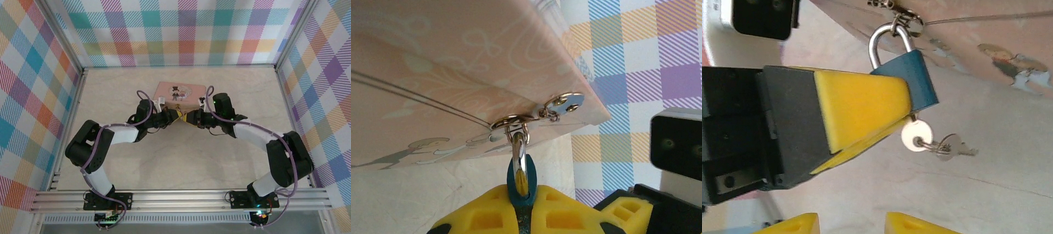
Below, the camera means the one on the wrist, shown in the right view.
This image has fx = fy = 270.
Question: Sideways, where's the key located at x=915, y=135 compared to the fingertips? A rough figure will do. Tell me briefly.
Answer: About 3 cm right, I think.

Question: Is the tool tip left of the padlock located at x=909, y=84?
Answer: yes

Question: How far must you still advance to be level with the padlock located at x=909, y=84? A rough figure will do. Tell me briefly.
Answer: 4 cm from the fingertips.

Question: In the gripper's own coordinates, how far up or down is the padlock located at x=909, y=84 from its approach axis? A rough figure will do. Tell me briefly.
Answer: Approximately 4 cm up.

Question: Would the gripper still be short of the key located at x=915, y=135 after advancing 8 cm in the direction it points?
Answer: no

